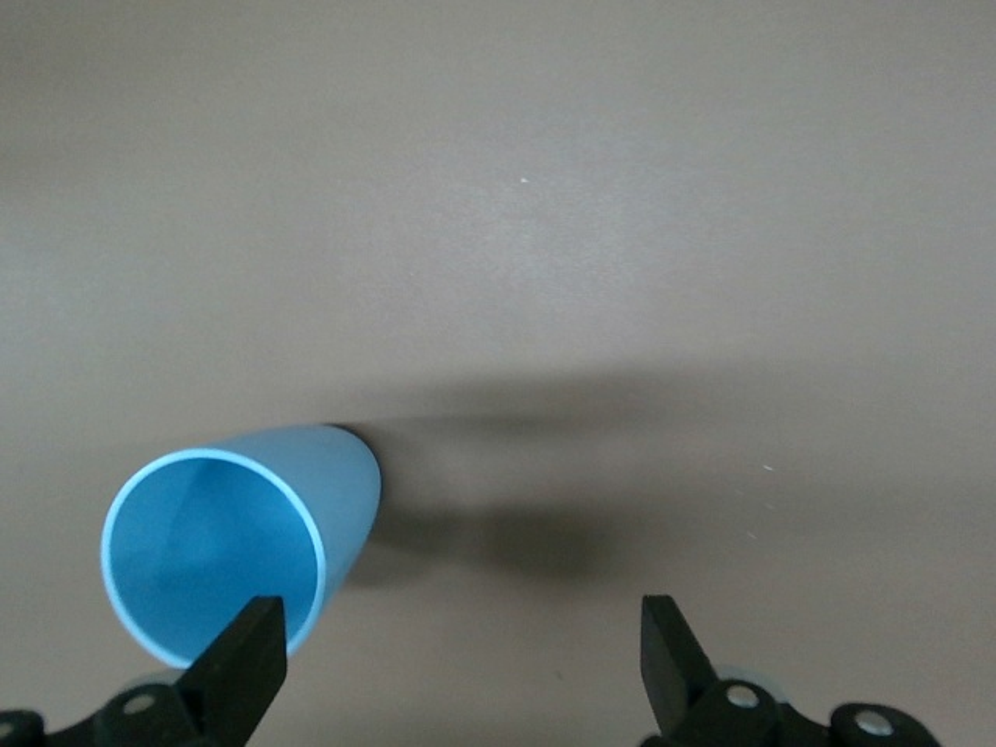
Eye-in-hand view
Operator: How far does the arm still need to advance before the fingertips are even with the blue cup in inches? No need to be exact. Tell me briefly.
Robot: Roughly 4 in.
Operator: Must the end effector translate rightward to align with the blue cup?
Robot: no
